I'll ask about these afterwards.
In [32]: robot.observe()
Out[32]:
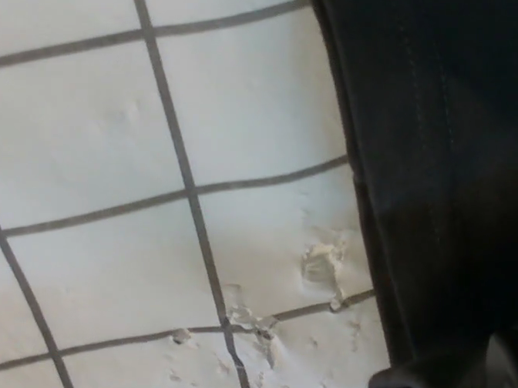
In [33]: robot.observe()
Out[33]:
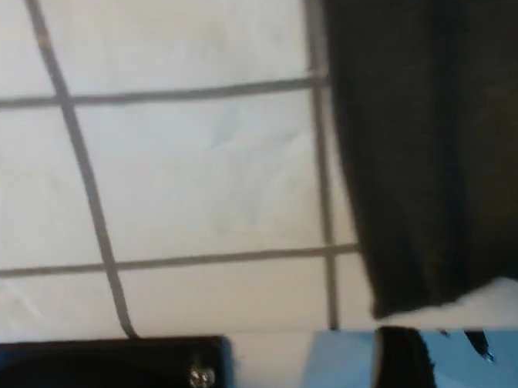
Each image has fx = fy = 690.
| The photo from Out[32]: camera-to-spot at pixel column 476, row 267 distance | 16 cm. |
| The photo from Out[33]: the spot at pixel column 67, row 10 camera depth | 13 cm. |
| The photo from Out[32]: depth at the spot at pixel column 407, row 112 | 15 cm. |
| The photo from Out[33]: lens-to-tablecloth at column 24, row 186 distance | 15 cm. |
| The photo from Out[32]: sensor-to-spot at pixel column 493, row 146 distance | 15 cm. |
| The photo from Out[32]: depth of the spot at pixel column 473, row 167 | 16 cm. |
